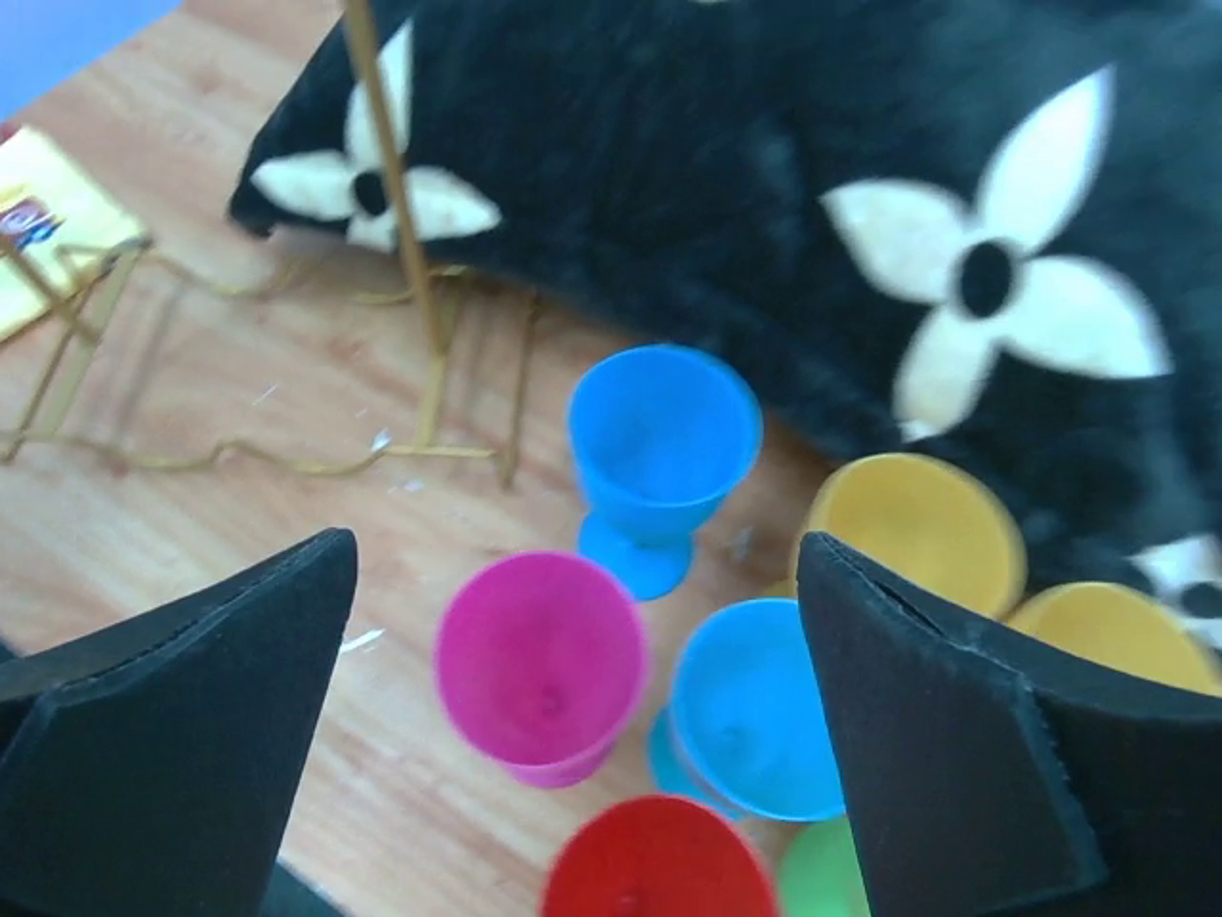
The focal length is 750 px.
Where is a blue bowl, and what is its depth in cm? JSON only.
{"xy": [663, 421], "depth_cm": 38.8}
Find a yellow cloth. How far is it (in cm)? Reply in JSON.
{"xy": [52, 205], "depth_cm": 58.6}
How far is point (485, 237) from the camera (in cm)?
44.2
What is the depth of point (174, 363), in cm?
53.2
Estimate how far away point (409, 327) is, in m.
0.55
